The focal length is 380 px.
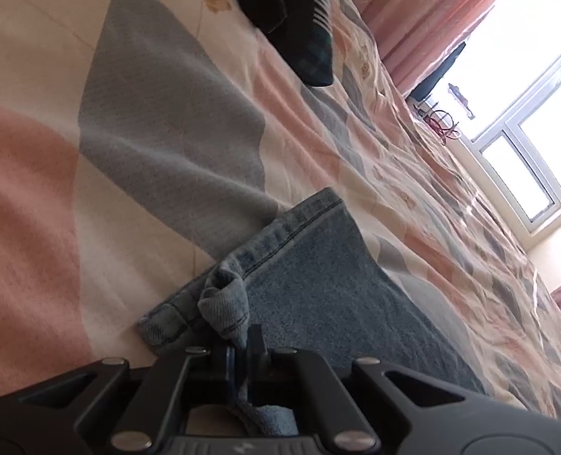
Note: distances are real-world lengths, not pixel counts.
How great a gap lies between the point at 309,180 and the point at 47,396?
242 millimetres

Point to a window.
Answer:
[558, 120]

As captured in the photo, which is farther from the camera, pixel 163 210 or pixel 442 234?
pixel 442 234

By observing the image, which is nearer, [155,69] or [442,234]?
[155,69]

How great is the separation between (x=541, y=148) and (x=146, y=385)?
2957 millimetres

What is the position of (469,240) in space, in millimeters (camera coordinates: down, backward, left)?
(23, -712, -388)

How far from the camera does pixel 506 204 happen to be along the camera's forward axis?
239.9 centimetres

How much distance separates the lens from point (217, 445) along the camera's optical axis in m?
0.057

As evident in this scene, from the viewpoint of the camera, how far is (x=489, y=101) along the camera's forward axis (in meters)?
2.275

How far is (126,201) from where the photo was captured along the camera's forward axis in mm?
159

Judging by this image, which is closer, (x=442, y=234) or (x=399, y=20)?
(x=442, y=234)

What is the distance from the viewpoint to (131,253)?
150mm

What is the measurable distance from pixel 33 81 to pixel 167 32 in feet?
0.298

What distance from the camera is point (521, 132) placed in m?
2.264

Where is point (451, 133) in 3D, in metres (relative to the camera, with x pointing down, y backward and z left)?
(-0.622, -2.297, -1.139)

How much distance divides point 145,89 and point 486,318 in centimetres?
56.3

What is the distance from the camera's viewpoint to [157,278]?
0.504 feet

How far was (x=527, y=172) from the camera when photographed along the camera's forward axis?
7.706 ft
